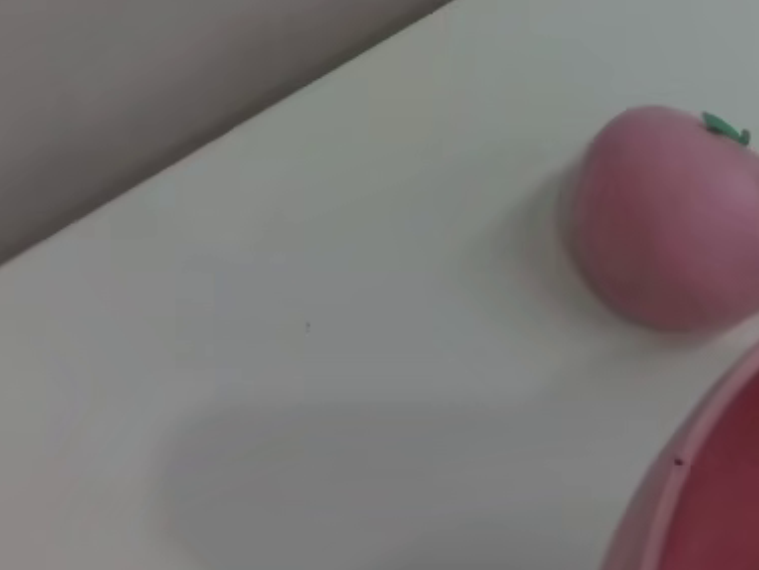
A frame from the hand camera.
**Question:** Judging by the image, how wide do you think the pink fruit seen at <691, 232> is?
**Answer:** 5.8 centimetres

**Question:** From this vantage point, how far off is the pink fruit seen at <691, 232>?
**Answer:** 32.2 centimetres

